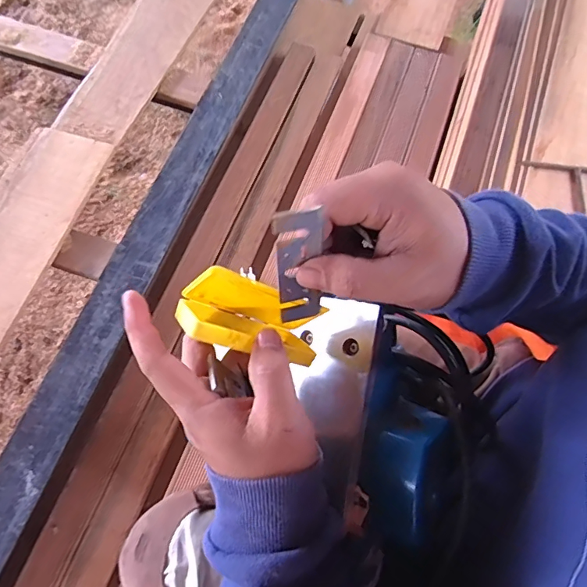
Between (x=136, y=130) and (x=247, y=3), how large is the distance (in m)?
0.983

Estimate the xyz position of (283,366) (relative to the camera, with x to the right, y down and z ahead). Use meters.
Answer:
(-0.006, 0.041, 0.258)

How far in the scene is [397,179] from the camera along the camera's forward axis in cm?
23.8

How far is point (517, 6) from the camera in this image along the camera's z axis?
124.2 centimetres

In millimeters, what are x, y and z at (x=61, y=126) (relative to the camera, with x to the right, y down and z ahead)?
(-530, -380, 1044)

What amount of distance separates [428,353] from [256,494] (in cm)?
27.6

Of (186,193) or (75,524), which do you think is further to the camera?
(186,193)

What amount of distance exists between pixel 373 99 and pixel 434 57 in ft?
0.741

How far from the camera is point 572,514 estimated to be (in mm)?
264

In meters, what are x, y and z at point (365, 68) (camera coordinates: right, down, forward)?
(0.196, -0.613, 1.244)

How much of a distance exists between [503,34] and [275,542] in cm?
127.1

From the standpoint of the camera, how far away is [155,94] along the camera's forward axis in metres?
1.127

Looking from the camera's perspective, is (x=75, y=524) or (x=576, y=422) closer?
(x=576, y=422)

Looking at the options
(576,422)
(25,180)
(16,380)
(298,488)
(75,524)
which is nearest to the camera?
(298,488)

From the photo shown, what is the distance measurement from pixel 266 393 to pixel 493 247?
15.0 cm

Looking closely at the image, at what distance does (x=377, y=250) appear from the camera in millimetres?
253

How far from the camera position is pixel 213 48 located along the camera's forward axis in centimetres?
243.1

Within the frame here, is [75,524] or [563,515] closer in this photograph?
[563,515]

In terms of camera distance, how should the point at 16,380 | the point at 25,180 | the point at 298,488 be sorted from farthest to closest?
1. the point at 16,380
2. the point at 25,180
3. the point at 298,488

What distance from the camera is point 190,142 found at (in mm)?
1062

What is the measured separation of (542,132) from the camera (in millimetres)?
791

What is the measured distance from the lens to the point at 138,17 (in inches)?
46.57

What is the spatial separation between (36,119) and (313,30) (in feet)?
5.222
